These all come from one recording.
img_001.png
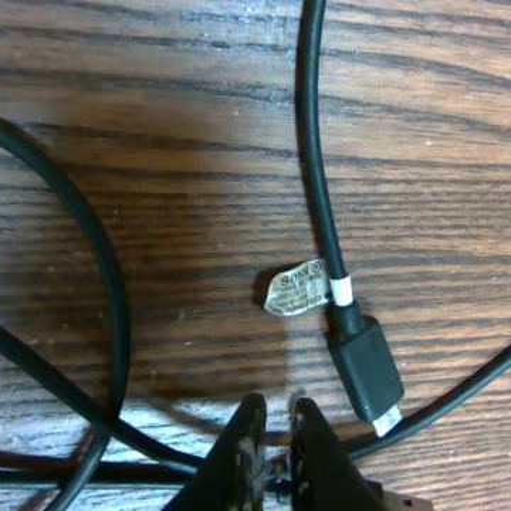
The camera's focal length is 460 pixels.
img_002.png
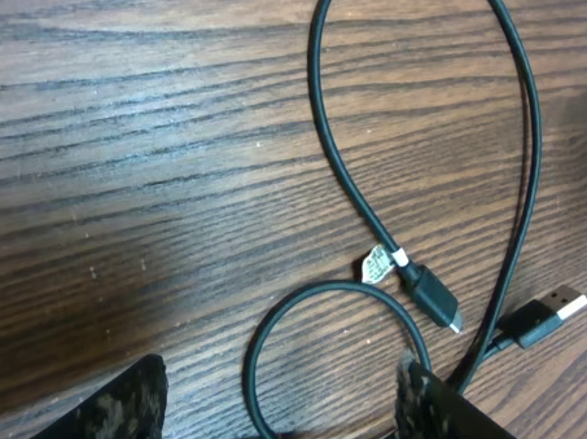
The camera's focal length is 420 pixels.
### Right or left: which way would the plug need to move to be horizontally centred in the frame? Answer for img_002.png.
left

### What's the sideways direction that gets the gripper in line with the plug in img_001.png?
right

